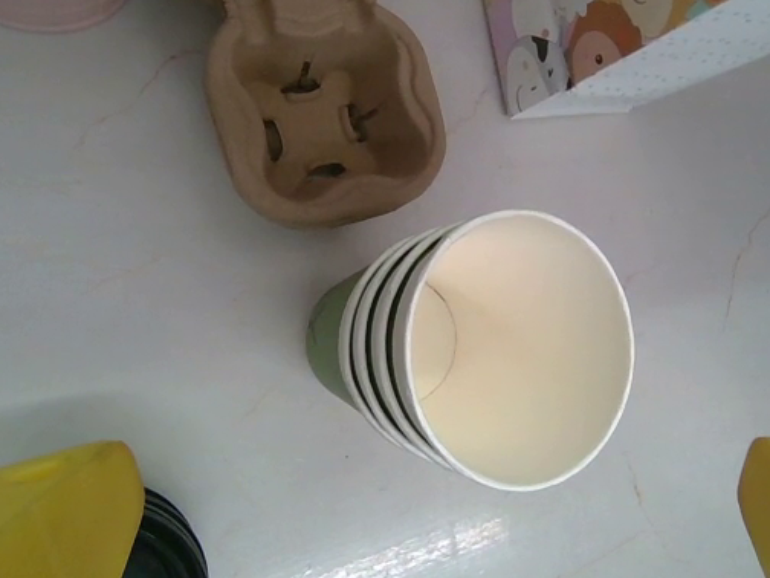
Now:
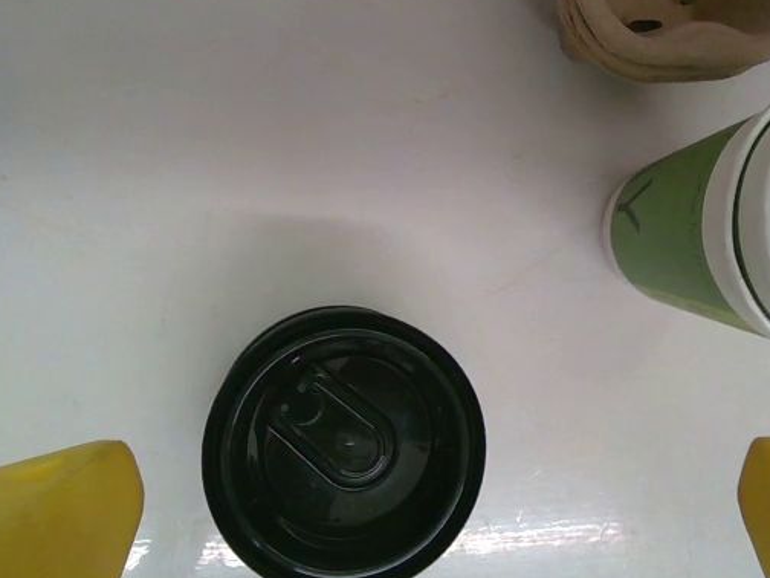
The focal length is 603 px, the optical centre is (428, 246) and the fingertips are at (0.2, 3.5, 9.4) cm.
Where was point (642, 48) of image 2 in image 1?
[302, 214]
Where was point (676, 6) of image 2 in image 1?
[353, 145]
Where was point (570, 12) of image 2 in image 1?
[238, 191]
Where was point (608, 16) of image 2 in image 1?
[267, 193]
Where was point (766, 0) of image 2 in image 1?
[413, 141]
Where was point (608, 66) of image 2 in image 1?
[284, 224]
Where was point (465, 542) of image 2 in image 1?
out of view
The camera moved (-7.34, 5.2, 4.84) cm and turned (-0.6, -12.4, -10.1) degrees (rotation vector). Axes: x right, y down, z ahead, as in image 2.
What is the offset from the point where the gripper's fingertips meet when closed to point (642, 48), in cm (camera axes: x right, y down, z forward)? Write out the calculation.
In image 1: (302, 214)
Lens distortion: small
Without the rotation = (302, 214) rotated by (0.6, 12.4, 10.1) degrees = (442, 199)
Parallax in x = 442 - 642 = -200 px
Pixels from centre = 442 - 428 = 14 px
Depth = (focal length * move right - pixels from centre * move ahead) / parallax = (603 * (-7.34) - 14 * 4.84) / (-200) = (-4426.02 - 67.76) / (-200) = -4493.78 / (-200) = 22.5 cm
Right of the camera = (x - centre x) * depth / focal length = (642 - 428) * 22.5 / 603 = 8.0 cm
Down from the camera = (y - centre y) * depth / focal length = (48 - 246) * 22.5 / 603 = -7.4 cm
Offset = (right, down, depth) - fingertips = (8.0, -7.4, 22.5) - (0.2, 3.5, 9.4) = (7.8, -10.9, 13.1) cm
Between the fingers? no
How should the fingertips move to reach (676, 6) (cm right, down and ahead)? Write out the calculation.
In image 1: (353, 145)
Lens distortion: small
Without the rotation = (353, 145) rotated by (0.6, 12.4, 10.1) degrees = (503, 138)
Parallax in x = 503 - 676 = -173 px
Pixels from centre = 503 - 428 = 75 px
Depth = (focal length * move right - pixels from centre * move ahead) / parallax = (603 * (-7.34) - 75 * 4.84) / (-173) = (-4426.02 - 363) / (-173) = -4789.02 / (-173) = 27.7 cm
Right of the camera = (x - centre x) * depth / focal length = (676 - 428) * 27.7 / 603 = 11.4 cm
Down from the camera = (y - centre y) * depth / focal length = (6 - 246) * 27.7 / 603 = -11.0 cm
Offset = (right, down, depth) - fingertips = (11.4, -11.0, 27.7) - (0.2, 3.5, 9.4) = (11.2, -14.5, 18.3) cm
Between the fingers? no
